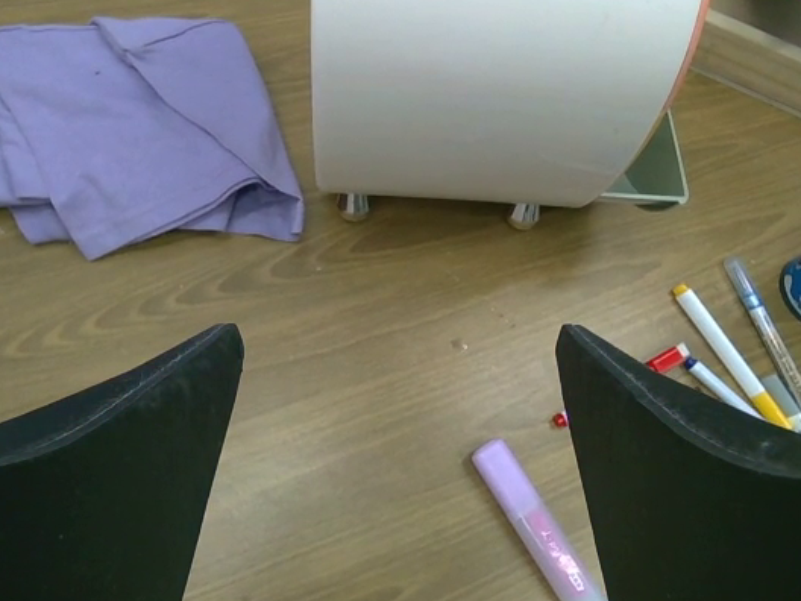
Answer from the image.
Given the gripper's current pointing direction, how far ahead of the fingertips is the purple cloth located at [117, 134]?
23.7 cm
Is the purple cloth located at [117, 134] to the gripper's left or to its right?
Left
